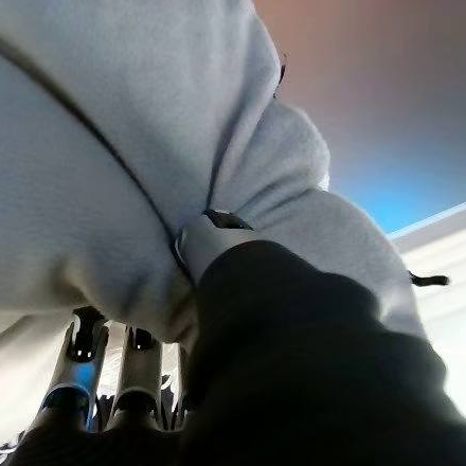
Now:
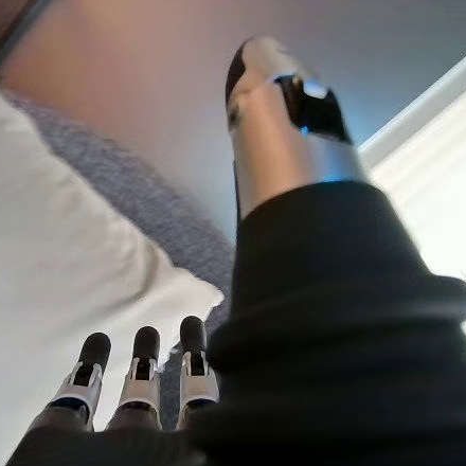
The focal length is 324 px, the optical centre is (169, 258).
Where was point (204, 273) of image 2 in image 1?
hidden
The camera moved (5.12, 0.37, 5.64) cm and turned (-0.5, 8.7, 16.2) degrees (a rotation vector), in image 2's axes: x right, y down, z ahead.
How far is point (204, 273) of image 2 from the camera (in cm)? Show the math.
In image 1: hidden, so can't triangulate
Estimated depth ~ 45.2 cm
